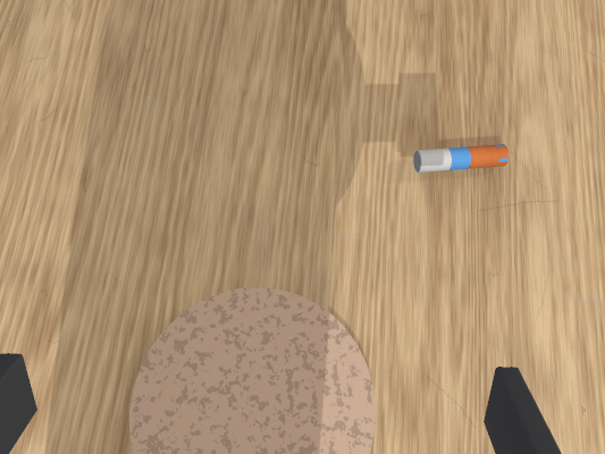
Prompt: Estimate the camera's range to point 104,272. No need to be exact.
Response: approximately 223 mm

Prompt: which one closer to camera, the battery at pixel 461,158 or the coaster at pixel 252,401?
Response: the coaster

Prompt: how far apart point 594,377 and the battery at pixel 461,158
No need to be exact.
Response: approximately 113 mm

Prompt: What is the distance between the camera and point 505,260? No need to be exact.
Response: approximately 241 mm

Prompt: Let me know the depth of point 387,293. No need to be exact.
Response: approximately 232 mm

Prompt: How far off is point 359,287 from whoever took this picture? No need to be exact.
Response: approximately 231 mm

Prompt: Based on this photo, what's the distance between the coaster at pixel 252,401 and point 359,287? No need to be exact.
Response: approximately 66 mm

Prompt: Please tell me the depth of point 544,325 as seen from the camera. No need to be exact.
Response: approximately 234 mm

